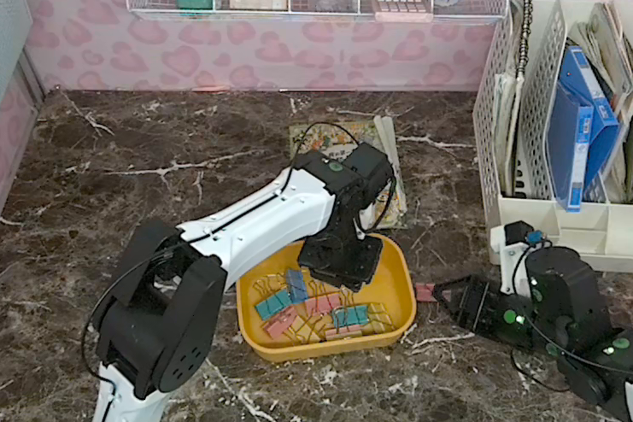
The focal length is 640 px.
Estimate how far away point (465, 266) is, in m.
0.993
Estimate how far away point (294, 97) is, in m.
1.228
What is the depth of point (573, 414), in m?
0.850
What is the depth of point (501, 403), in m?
0.860
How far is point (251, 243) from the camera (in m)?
0.584
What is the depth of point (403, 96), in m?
1.229
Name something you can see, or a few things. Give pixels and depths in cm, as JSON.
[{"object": "blue file folder", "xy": [582, 132], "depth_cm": 88.3}, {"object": "white plastic file organizer", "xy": [593, 135], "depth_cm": 88.5}, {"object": "papers in file organizer", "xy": [600, 41], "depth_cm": 96.8}]
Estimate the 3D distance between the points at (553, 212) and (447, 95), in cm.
35.6
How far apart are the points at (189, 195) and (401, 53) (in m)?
0.475
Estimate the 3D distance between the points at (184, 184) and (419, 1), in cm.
49.4
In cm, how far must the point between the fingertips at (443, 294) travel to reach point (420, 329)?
10.4
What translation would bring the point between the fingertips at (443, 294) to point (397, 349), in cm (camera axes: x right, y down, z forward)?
-5.4, 9.2, 5.6
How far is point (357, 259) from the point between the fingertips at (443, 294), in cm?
12.9
